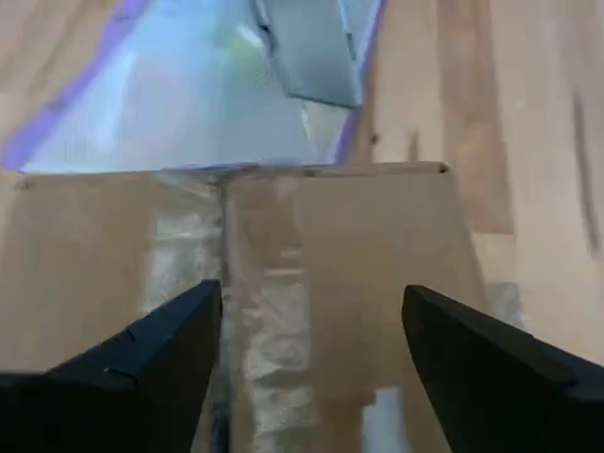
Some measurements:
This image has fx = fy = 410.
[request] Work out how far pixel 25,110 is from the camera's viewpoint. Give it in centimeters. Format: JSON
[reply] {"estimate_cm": 32.9}
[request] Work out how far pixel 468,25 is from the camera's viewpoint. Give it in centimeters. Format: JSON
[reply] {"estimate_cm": 36.7}
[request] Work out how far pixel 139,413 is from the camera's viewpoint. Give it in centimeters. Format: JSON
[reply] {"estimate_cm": 5.5}
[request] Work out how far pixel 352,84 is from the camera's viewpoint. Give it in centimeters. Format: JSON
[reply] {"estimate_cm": 32.1}
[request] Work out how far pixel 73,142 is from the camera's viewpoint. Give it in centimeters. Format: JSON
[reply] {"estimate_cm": 28.2}
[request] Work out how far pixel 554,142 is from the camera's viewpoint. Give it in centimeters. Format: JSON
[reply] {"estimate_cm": 31.1}
